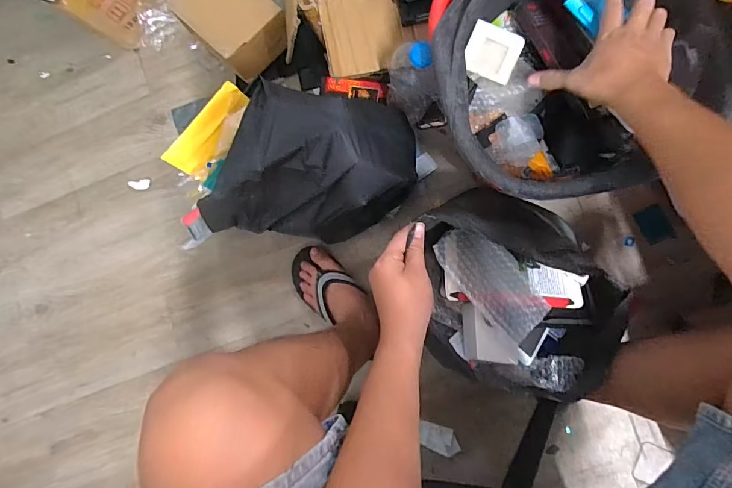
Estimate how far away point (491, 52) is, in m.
0.601
